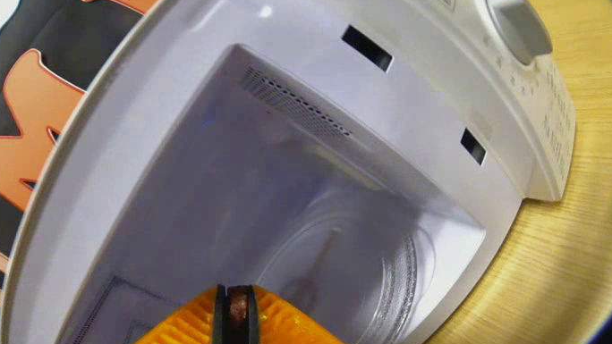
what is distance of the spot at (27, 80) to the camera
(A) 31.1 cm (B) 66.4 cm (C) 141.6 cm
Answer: A
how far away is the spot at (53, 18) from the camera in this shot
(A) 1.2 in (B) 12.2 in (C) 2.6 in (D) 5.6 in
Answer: B
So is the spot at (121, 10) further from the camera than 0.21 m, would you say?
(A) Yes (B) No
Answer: A
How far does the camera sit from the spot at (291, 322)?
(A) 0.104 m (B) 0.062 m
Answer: A
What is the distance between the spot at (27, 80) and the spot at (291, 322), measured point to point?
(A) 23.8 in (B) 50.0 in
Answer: A
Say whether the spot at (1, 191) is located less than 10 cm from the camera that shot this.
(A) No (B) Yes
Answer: A
